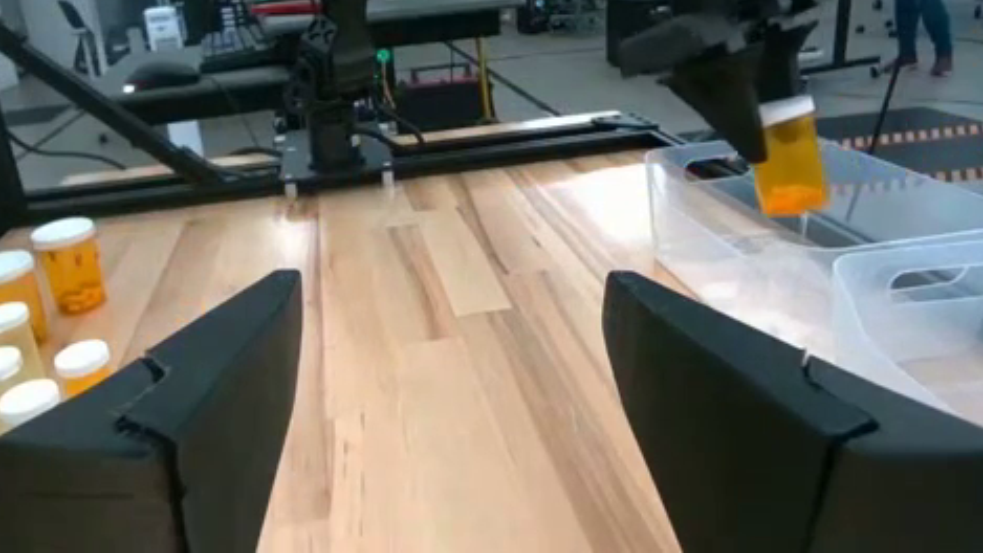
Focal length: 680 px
Actual length of the orange medicine bottle, please.
(A) 8 centimeters
(B) 5 centimeters
A
What distance separates the orange medicine bottle from the camera?
(A) 43 centimeters
(B) 80 centimeters
(C) 13 centimeters
(D) 23 centimeters
A
